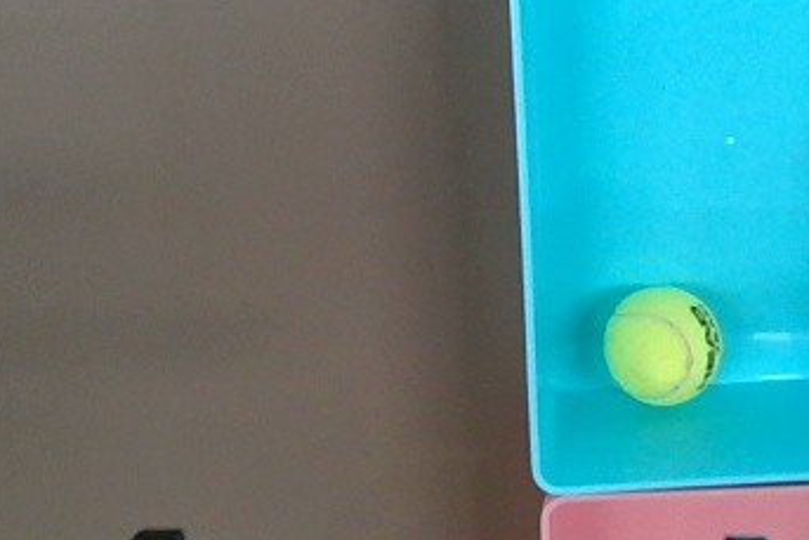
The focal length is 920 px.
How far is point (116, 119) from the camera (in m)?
0.513
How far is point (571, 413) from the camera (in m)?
0.540
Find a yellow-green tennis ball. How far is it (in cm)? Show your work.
Pixel: (661, 333)
Endpoints: (609, 319), (715, 371)
Size in pixels = sqrt((715 - 609)**2 + (371 - 319)**2) = 118 px
Actual size ~ 6.5 cm
Depth = focal length * actual size / size in pixels = 920 * 6.5 / 118 = 50.7 cm
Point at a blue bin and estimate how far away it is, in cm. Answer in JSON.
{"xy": [777, 15], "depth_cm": 50.9}
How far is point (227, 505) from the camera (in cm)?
57.6
